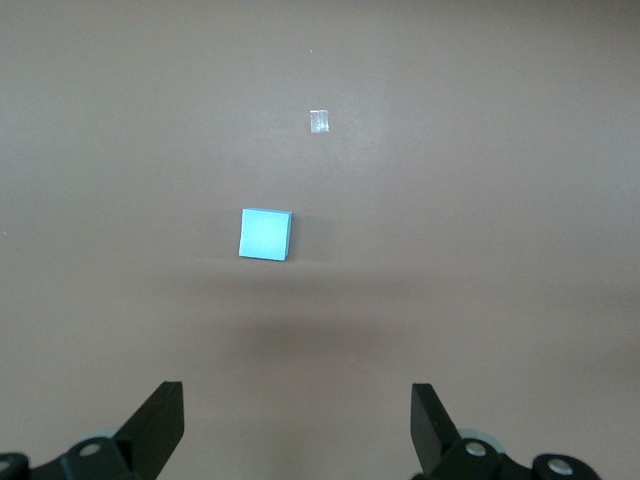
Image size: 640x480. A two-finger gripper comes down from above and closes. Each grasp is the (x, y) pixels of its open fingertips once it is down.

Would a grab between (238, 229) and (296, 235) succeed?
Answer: Yes

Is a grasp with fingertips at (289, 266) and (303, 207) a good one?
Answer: No

